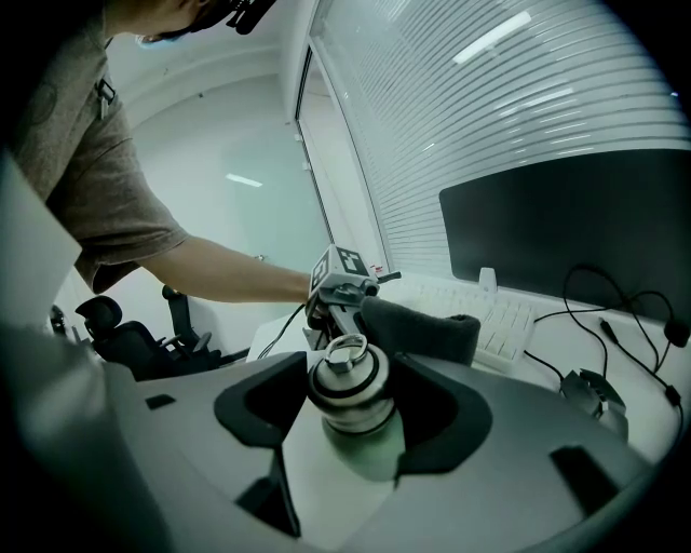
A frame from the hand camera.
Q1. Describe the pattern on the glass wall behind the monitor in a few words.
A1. Thin, parallel stripes

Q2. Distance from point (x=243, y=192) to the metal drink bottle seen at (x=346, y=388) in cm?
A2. 192.7

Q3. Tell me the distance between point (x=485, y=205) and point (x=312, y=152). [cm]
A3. 196.9

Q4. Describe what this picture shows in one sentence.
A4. A gripper holds a metal-topped bottle with a ring on its lid over a white desk, while a person reaches in with another device near a keyboard and monitor.

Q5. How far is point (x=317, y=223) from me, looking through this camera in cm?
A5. 163.0

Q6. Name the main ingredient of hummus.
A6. Chickpeas

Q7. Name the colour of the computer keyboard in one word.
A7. White

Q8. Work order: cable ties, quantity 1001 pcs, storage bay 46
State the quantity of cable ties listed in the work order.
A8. The work order lists 1001 pieces of cable ties.

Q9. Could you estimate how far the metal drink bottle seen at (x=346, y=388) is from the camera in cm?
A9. 8.4

